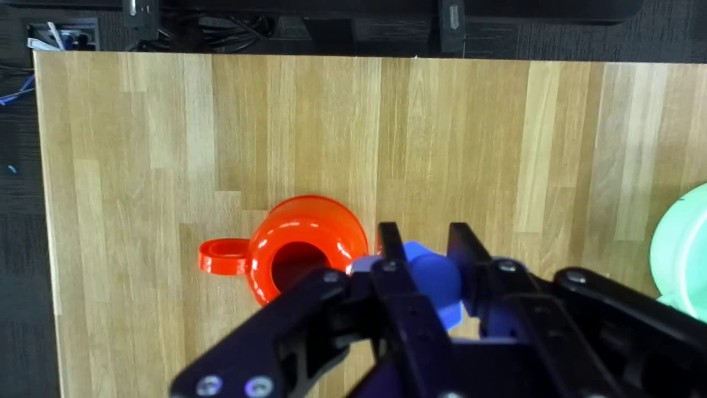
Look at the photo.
Depth-wise, of pixel (x=83, y=31) and the light-green bowl @ (x=676, y=249), the nearer is the light-green bowl @ (x=676, y=249).
The estimated distance from pixel (x=542, y=15) to the tea pot @ (x=317, y=218) is 11 inches.
The Euclidean distance from pixel (x=83, y=31) to pixel (x=609, y=226) measures 53 inches.
From where the picture was taken, the tea pot @ (x=317, y=218) is about 13 inches away.
In camera coordinates, pixel (x=337, y=325) has a depth of 5 inches.
